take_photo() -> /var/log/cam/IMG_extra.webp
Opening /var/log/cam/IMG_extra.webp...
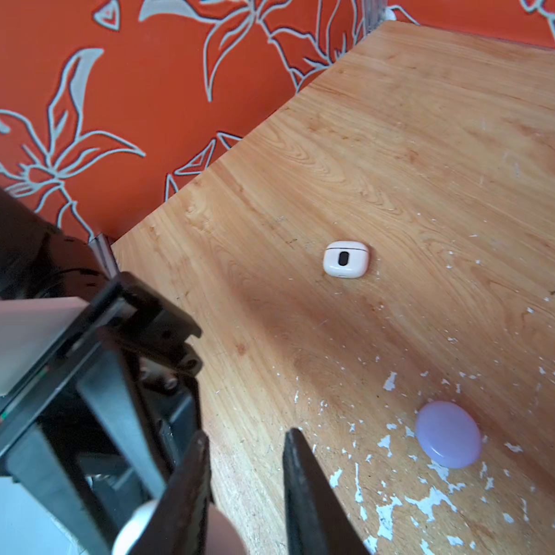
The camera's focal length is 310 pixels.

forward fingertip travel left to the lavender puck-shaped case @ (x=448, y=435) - 11.4 cm
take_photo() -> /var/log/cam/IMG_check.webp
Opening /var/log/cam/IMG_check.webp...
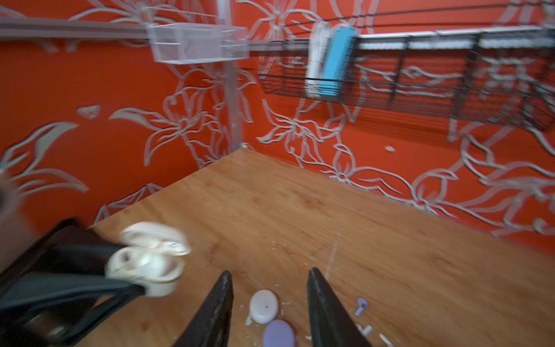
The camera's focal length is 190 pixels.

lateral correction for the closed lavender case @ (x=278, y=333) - Right
